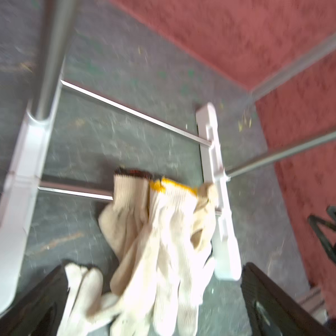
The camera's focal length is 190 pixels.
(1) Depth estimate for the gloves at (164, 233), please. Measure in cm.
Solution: 28.8
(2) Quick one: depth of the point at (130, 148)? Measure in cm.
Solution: 35.9
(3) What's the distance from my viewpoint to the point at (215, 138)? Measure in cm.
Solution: 47.7
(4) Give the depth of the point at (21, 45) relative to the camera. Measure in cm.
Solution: 28.5
